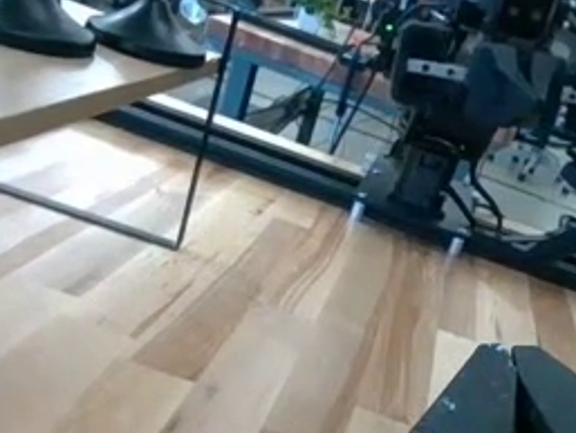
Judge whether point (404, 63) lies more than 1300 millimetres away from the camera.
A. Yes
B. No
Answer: B.
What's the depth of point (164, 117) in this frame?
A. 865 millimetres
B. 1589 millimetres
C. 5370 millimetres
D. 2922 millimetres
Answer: A.
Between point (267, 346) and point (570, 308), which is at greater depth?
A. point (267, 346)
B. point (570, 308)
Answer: B.
